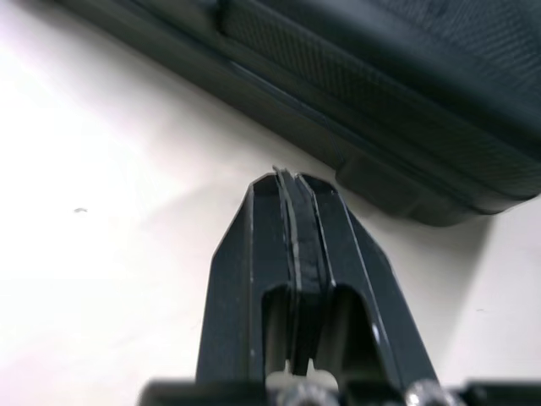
Report the depth value at the surface at (405, 66).

Approx. 2.9 inches

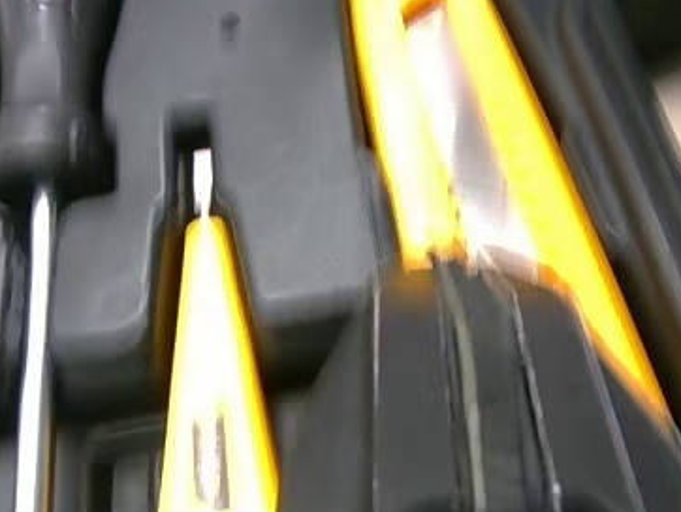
Report the depth value at the surface at (458, 57).

Approx. 4.8 inches

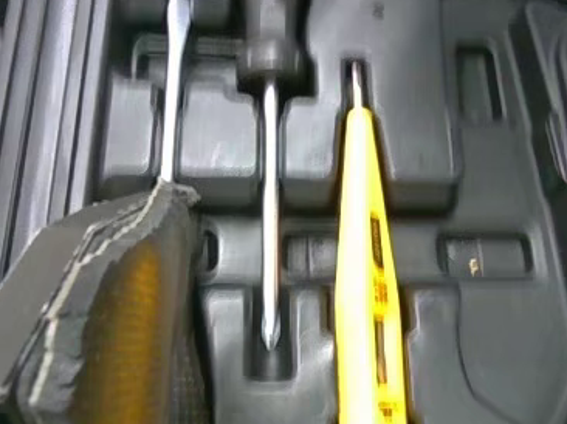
Report the depth value at the surface at (237, 157).

Approx. 6.5 inches

